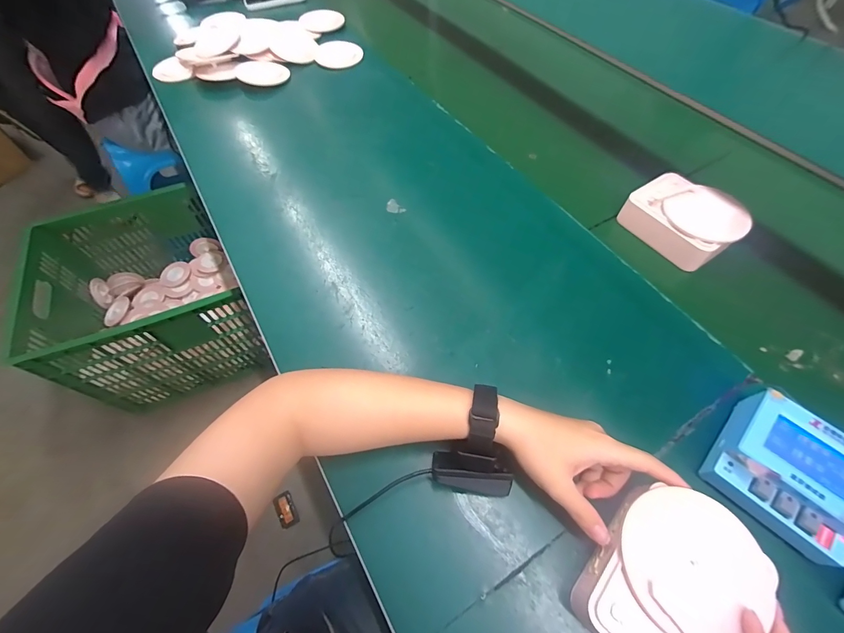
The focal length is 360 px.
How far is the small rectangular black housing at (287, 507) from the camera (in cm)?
97.8
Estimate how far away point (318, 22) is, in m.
0.814
